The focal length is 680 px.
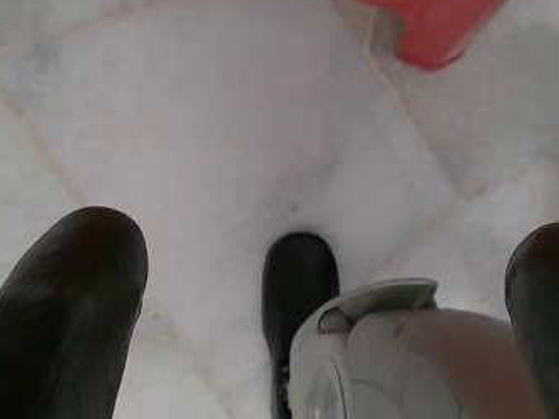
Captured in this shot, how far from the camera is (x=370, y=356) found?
0.799 ft

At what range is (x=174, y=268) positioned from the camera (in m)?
0.611

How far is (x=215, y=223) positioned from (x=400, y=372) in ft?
1.365

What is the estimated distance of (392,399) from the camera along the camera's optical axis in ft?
0.675

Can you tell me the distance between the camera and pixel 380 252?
0.627 m

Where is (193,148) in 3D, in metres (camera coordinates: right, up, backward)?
(-0.077, 0.054, -0.607)

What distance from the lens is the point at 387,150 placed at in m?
0.623

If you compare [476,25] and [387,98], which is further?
[387,98]

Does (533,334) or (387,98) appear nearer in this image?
(533,334)

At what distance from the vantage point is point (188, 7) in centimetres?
60.0

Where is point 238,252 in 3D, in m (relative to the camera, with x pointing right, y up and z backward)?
(-0.038, -0.039, -0.615)

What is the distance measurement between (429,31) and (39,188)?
1.174ft

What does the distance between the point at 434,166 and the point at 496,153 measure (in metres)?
0.060

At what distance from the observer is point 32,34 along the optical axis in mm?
592

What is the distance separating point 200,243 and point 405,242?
0.190 m

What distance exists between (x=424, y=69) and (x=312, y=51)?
0.104 meters

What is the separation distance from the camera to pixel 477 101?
2.057 feet

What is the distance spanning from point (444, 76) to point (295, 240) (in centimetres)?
20.3

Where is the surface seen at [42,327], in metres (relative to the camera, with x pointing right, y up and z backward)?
(-0.024, -0.012, -0.069)

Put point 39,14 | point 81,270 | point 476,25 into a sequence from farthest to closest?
1. point 39,14
2. point 476,25
3. point 81,270

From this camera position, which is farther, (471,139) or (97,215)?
(471,139)

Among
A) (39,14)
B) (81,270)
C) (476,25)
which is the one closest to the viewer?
(81,270)

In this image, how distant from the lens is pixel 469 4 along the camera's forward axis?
472 mm
